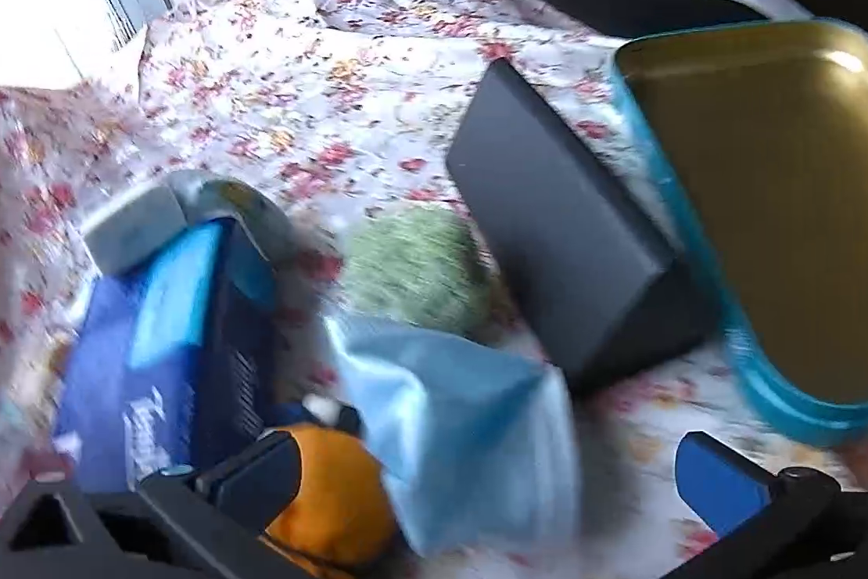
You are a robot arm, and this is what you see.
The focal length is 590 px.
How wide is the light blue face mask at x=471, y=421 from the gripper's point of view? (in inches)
about 2.5 inches
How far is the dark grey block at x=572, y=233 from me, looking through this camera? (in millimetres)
about 213 millimetres
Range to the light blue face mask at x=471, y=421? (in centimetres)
about 16.6 centimetres
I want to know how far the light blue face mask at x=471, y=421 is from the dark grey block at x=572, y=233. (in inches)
about 3.3 inches
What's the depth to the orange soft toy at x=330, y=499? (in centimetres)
about 16.7 centimetres
